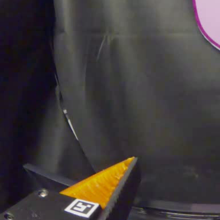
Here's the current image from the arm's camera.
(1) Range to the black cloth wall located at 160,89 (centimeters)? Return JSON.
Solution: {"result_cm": 35.5}
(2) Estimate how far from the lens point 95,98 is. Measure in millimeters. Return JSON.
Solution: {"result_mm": 381}
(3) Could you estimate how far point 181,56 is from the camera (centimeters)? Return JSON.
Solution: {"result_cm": 30.3}
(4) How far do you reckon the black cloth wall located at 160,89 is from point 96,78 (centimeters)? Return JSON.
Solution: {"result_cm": 12.8}
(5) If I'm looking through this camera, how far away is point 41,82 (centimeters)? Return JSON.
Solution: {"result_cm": 33.8}
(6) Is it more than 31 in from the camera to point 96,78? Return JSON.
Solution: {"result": false}
